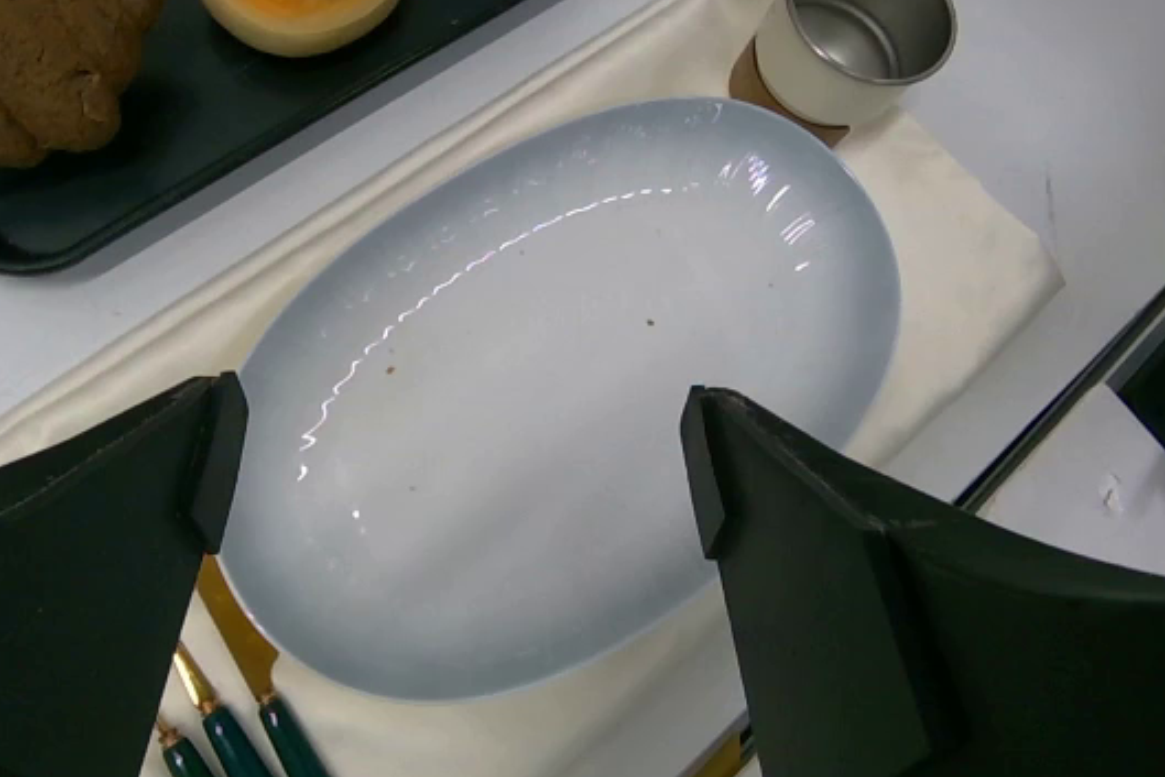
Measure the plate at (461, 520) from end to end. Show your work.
Physical span ≈ 31.5 cm
Edges: (253, 617), (852, 179)
Span in the image = √((852 - 253)² + (617 - 179)²) = 742 px
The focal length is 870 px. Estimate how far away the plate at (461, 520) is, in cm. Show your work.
Distance = focal length · physical span / span in the image = 870 · 31.5 / 742 = 36.9 cm
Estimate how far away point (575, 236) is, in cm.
39.5
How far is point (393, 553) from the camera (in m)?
0.343
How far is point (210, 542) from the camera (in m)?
0.144
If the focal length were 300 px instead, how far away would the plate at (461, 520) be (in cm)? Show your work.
Distance = focal length · physical span / span in the image = 300 · 31.5 / 742 = 12.7 cm
